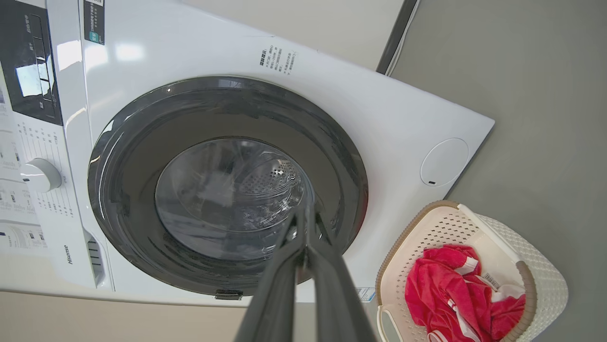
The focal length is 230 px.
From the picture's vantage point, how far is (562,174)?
13.77 inches

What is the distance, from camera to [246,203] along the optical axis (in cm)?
50.1

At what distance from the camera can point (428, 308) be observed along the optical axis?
45.8 cm

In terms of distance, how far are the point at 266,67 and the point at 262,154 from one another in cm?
15.6

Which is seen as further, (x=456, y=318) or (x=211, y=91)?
(x=456, y=318)

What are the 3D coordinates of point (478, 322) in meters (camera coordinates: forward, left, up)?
(0.363, -0.282, -0.243)

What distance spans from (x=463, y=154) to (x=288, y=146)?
0.363 metres

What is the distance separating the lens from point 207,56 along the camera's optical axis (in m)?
0.329

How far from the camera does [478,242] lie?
451 millimetres

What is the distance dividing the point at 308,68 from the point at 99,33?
0.290 metres

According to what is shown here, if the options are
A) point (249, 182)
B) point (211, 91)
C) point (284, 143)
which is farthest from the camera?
point (249, 182)

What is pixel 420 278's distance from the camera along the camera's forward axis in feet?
1.533

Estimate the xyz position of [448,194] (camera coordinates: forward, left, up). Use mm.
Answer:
(536, -336, -53)

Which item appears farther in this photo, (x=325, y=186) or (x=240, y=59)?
(x=325, y=186)

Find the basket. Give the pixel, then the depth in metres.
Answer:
(545, 284), 0.270 metres

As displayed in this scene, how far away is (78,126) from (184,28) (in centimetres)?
23.3

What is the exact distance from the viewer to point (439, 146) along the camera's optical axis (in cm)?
45.2

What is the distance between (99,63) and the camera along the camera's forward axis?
0.315 m
